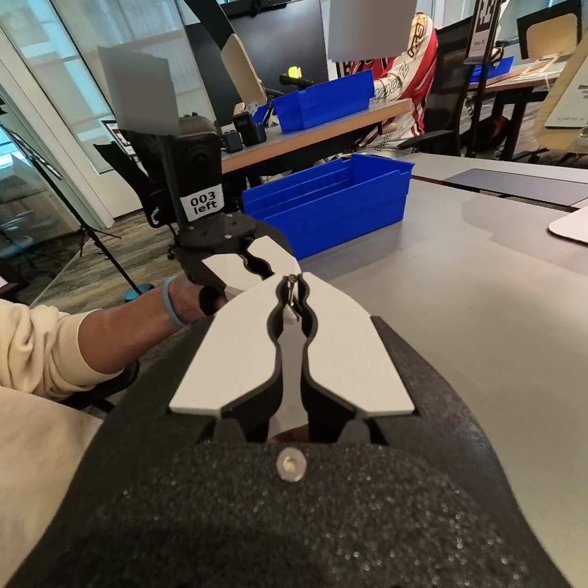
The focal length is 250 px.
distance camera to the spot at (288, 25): 306.9 centimeters
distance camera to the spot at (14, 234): 316.2 centimeters
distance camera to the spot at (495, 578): 3.7 centimeters
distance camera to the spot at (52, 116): 357.1 centimeters
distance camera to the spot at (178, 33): 355.0 centimeters
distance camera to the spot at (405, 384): 6.9 centimeters
